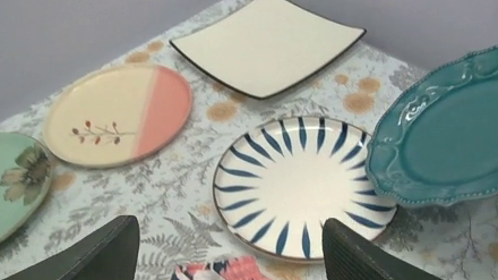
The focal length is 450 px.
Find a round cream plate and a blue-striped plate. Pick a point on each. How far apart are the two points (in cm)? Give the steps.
Round cream plate: pixel (120, 113), depth ≈ 61.2 cm
Blue-striped plate: pixel (291, 175), depth ≈ 50.6 cm
Difference in the image plane ≈ 23.7 cm
Depth difference = 61.2 − 50.6 = 10.6 cm
Total distance = √(difference in the image plane² + depth difference²) = √(23.7² + 10.6²) = 26.0 cm
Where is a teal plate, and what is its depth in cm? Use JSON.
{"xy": [457, 138], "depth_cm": 41.5}
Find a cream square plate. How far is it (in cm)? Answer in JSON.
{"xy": [266, 48], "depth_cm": 66.8}
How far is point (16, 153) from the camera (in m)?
0.58
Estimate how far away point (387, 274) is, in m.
0.09
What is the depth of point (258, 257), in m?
0.45
